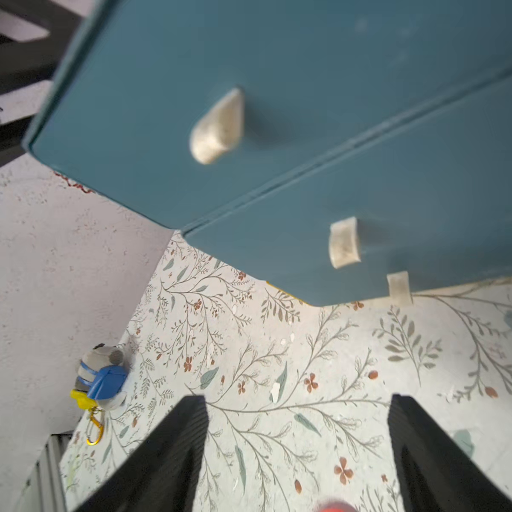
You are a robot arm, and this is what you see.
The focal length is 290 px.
Q1. Estimate how far the lowest handle sits to the left or right of the gripper tips.
(A) left 65 mm
(B) right 65 mm
A1. B

Q2. Along the tool's pointing axis, how far past the tip is the lowest handle?
(A) 25 mm
(B) 183 mm
(C) 95 mm
(D) 49 mm
A2. C

